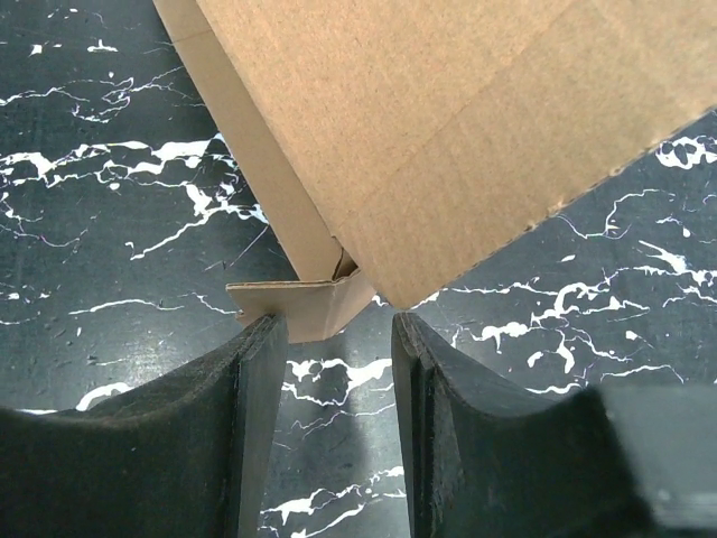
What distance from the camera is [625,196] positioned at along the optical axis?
29.6 cm

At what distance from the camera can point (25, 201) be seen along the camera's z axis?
22.9 centimetres

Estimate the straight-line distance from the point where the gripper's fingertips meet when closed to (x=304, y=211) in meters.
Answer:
0.112

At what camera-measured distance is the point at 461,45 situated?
8.0 centimetres

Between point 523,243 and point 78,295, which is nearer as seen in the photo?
point 78,295

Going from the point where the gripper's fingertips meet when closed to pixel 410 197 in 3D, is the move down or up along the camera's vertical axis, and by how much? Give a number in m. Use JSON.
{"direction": "up", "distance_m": 0.032}

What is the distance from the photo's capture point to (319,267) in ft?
0.783

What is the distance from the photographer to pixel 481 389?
3.22 inches

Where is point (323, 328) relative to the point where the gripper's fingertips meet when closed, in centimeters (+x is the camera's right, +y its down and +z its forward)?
(-0.6, 0.5, 1.9)

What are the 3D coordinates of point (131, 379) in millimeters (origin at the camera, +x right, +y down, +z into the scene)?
(-111, 52, 214)

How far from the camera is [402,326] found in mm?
134

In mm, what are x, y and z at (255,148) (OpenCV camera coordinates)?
(-60, -72, 254)

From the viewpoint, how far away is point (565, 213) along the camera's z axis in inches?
11.17

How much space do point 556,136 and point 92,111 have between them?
0.265 metres

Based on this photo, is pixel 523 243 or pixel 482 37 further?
pixel 523 243

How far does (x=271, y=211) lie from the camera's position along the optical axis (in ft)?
0.810

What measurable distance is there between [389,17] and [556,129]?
1.71 inches

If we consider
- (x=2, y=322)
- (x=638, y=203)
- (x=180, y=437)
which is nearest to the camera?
(x=180, y=437)

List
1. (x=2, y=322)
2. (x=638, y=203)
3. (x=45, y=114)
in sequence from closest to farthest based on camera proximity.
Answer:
(x=2, y=322) < (x=45, y=114) < (x=638, y=203)

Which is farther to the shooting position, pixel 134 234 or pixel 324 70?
pixel 134 234

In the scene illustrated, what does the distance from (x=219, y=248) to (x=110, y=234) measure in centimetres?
5.6

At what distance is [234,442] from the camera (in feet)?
0.315

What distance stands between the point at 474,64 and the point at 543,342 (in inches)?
8.37

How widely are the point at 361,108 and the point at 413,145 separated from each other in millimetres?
17

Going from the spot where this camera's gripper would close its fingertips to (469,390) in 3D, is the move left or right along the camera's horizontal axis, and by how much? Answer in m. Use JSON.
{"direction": "right", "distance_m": 0.028}

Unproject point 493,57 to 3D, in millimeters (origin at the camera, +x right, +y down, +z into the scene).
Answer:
(23, -37, 76)

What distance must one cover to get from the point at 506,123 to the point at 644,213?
0.908 feet
